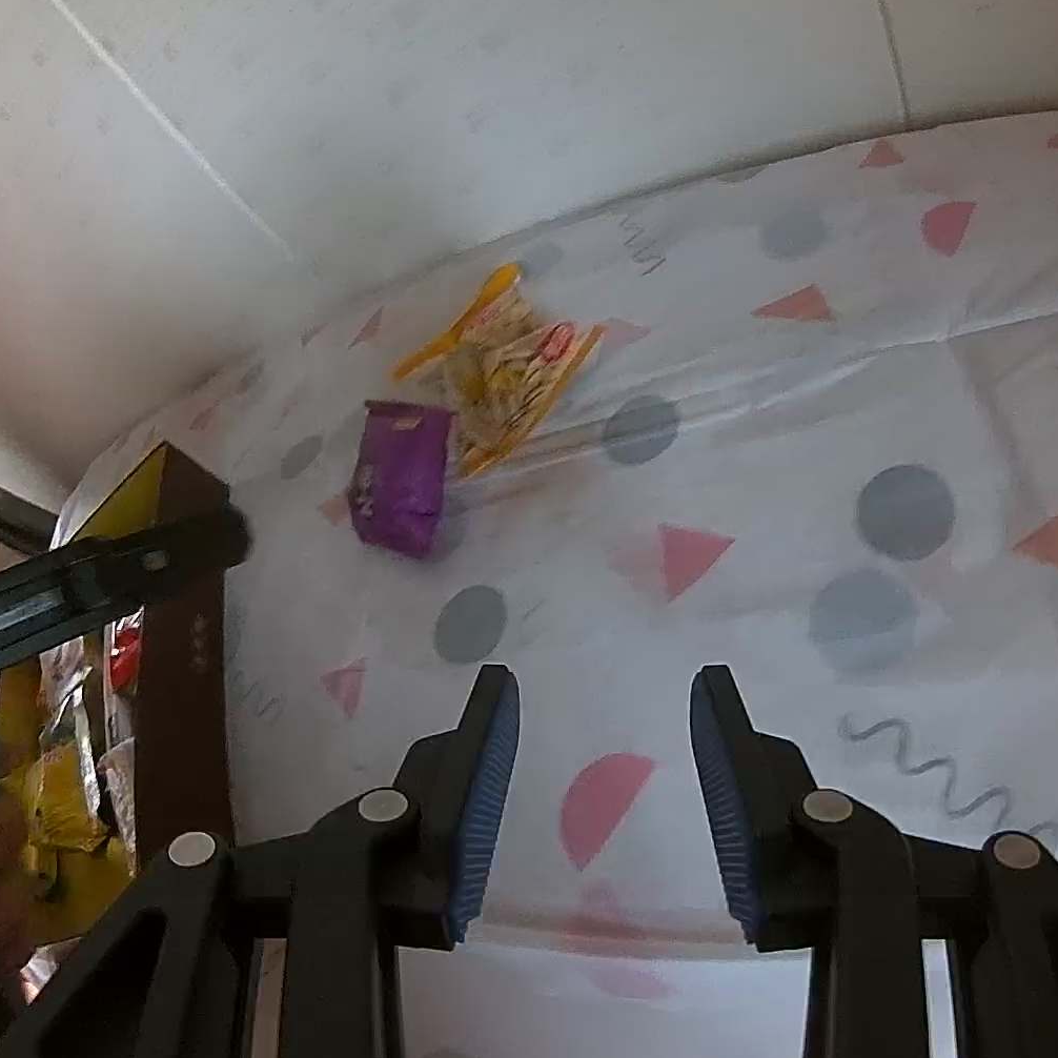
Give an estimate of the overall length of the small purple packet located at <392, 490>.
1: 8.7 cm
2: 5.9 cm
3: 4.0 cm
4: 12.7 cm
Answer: 2
